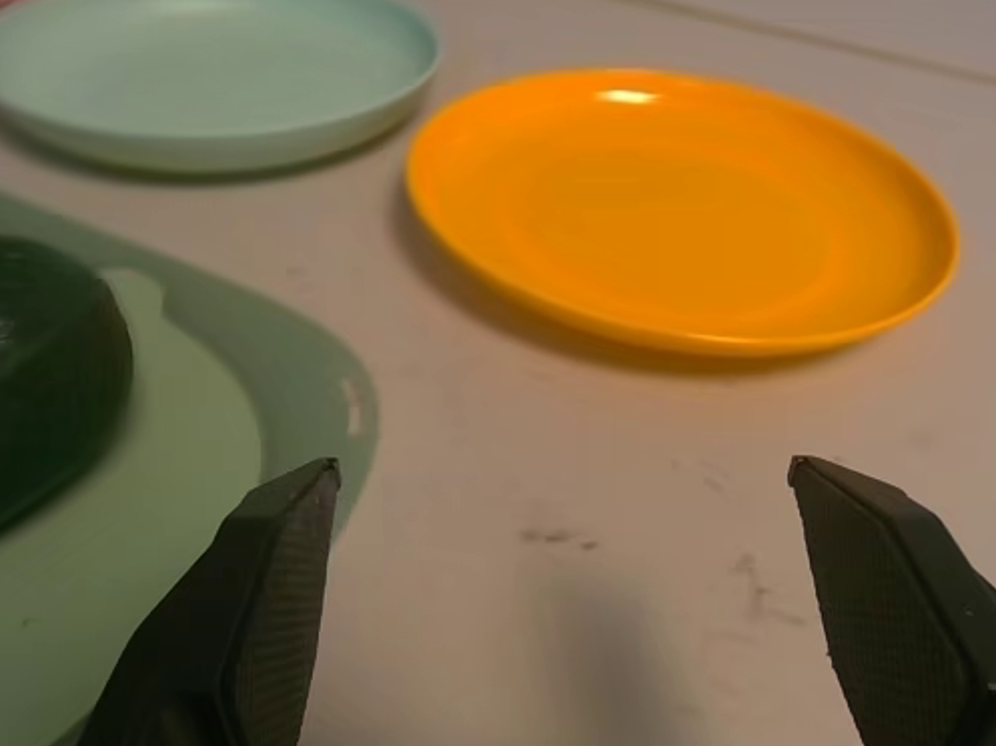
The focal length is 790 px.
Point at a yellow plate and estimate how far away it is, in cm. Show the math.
Location: (664, 209)
Edge pixels: (409, 174), (957, 252)
Span in the image = √((957 - 409)² + (252 - 174)²) = 554 px
Actual span ≈ 19.8 cm
Distance from the camera = focal length × actual span / span in the image = 790 × 19.8 / 554 = 28.2 cm
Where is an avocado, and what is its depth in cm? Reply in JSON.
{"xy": [1, 347], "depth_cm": 18.0}
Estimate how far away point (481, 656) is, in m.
0.187
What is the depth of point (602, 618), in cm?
19.8
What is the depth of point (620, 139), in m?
0.342
